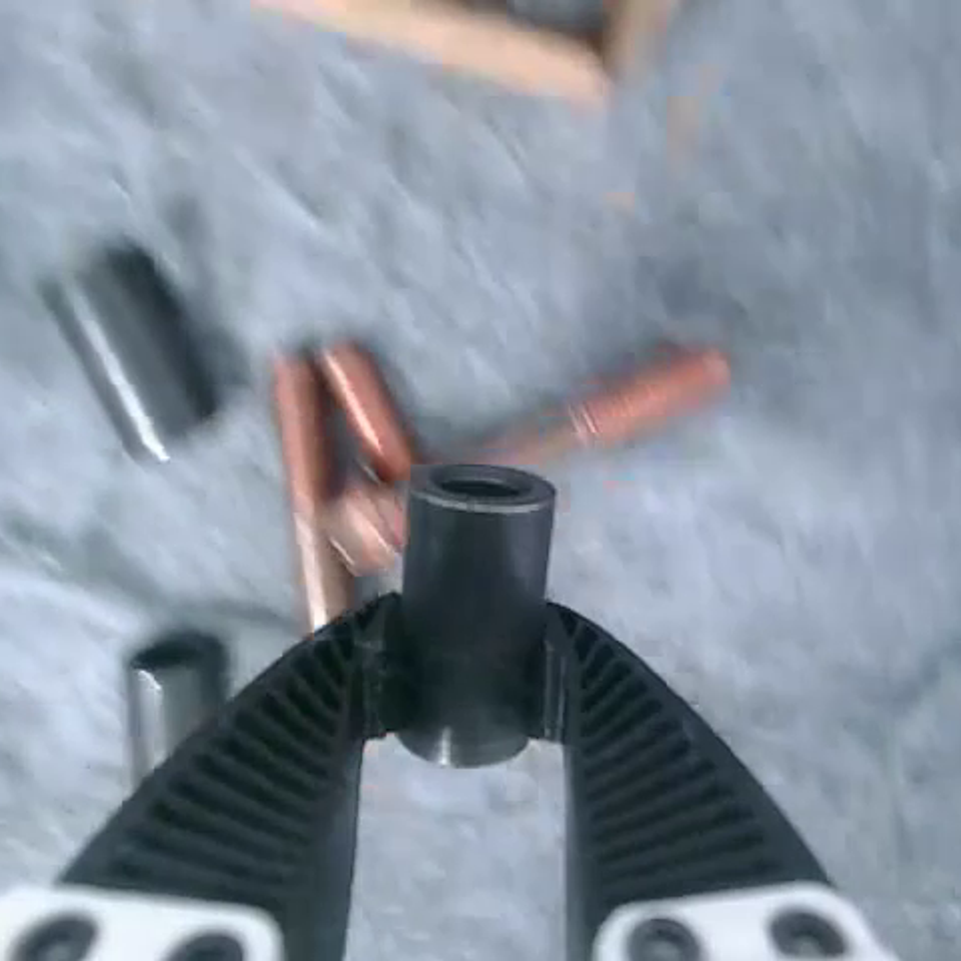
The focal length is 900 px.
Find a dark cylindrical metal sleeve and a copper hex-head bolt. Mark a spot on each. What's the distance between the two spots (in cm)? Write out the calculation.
Dark cylindrical metal sleeve: pixel (473, 601), depth ≈ 11.1 cm
Copper hex-head bolt: pixel (669, 389), depth ≈ 16.0 cm
Difference in the image plane ≈ 4.5 cm
Depth difference = 16.0 - 11.1 = 4.9 cm
Straight-line distance = √(difference in the image plane² + depth difference²) = √(4.5² + 4.9²) = 6.7 cm
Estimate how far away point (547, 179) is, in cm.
15.9
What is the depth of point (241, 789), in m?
0.090
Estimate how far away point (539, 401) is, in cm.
17.0
